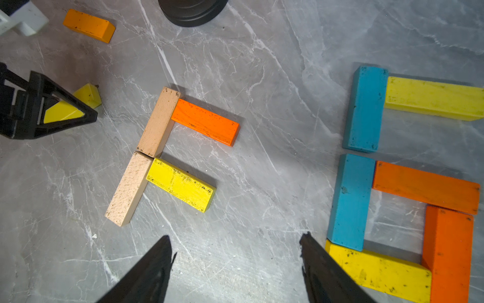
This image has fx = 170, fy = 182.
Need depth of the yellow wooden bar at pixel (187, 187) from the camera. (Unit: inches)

Approximately 8.3 in.

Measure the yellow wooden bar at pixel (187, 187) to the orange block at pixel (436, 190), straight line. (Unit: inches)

Approximately 10.4 in.

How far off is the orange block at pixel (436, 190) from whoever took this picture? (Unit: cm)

Approximately 16.9 cm.

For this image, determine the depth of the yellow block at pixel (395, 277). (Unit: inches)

Approximately 6.5 in.

